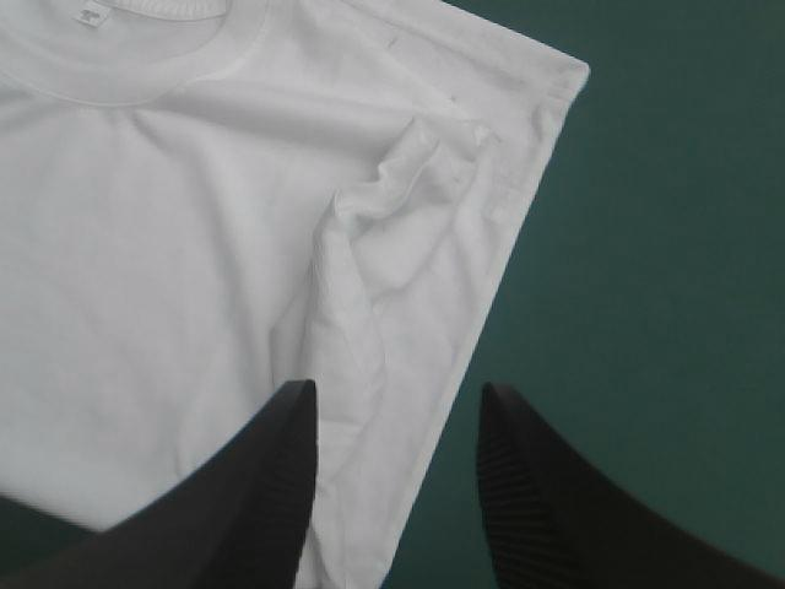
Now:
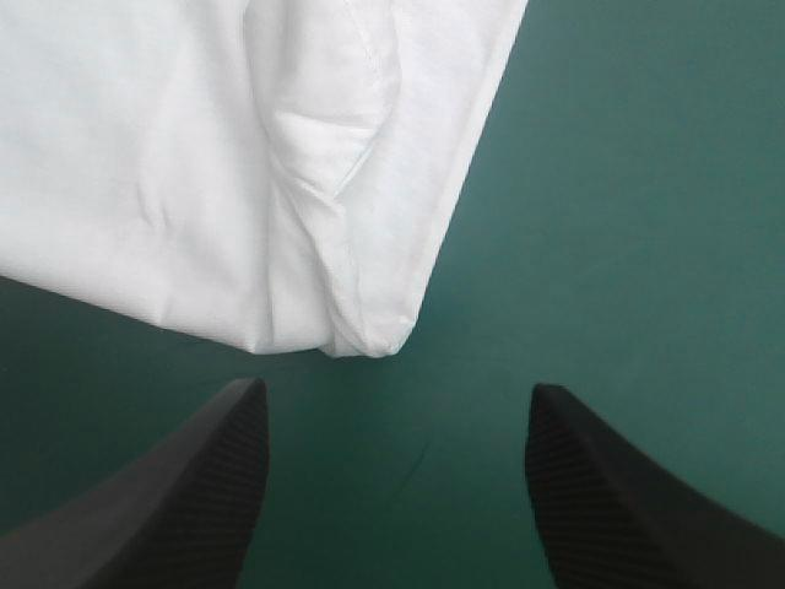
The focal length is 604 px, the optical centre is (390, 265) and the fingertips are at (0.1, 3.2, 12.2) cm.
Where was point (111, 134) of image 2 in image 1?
[160, 409]
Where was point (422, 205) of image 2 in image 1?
[400, 469]
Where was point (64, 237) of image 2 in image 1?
[113, 488]
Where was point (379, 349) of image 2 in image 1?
out of view
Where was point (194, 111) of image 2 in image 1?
[226, 393]
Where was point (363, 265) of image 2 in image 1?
[350, 521]
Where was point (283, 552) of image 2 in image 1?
out of view
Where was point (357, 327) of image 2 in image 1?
[339, 582]
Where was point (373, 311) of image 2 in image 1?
[355, 559]
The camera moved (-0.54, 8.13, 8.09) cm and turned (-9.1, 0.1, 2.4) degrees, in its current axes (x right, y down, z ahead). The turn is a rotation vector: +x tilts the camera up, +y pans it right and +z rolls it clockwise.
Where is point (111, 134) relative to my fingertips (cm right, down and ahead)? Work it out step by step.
Same point in image 1: (160, 409)
Lens distortion: small
With the camera's turn undone = (160, 409) rotated by (9.1, -0.1, -2.4) degrees = (169, 320)
Shift in y = 320 - 134 = 186 px
Pixels from centre = 320 - 265 = 55 px
Depth = (focal length * move down - pixels from centre * move ahead) / shift = (604 * 8.13 - 55 * 8.09) / 186 = (4910.52 - 444.95) / 186 = 4465.57 / 186 = 24.0 cm
Right of the camera = (x - centre x) * depth / focal length = (111 - 390) * 24.0 / 604 = -11.1 cm
Down from the camera = (y - centre y) * depth / focal length = (134 - 265) * 24.0 / 604 = -5.2 cm
Offset = (right, down, depth) - fingertips = (-11.1, -5.2, 24.0) - (0.1, 3.2, 12.2) = (-11.2, -8.4, 11.8) cm
Is that point where the fingertips would close? no
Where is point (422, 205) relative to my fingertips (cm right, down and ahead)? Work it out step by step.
Same point in image 1: (400, 469)
Lens distortion: small
With the camera's turn undone = (400, 469) rotated by (9.1, -0.1, -2.4) degrees = (405, 366)
Shift in y = 366 - 205 = 161 px
Pixels from centre = 366 - 265 = 101 px
Depth = (focal length * move down - pixels from centre * move ahead) / shift = (604 * 8.13 - 101 * 8.09) / 161 = (4910.52 - 817.09) / 161 = 4093.43 / 161 = 25.4 cm
Right of the camera = (x - centre x) * depth / focal length = (422 - 390) * 25.4 / 604 = 1.3 cm
Down from the camera = (y - centre y) * depth / focal length = (205 - 265) * 25.4 / 604 = -2.5 cm
Offset = (right, down, depth) - fingertips = (1.3, -2.5, 25.4) - (0.1, 3.2, 12.2) = (1.2, -5.7, 13.2) cm
Is that point where the fingertips would close? no
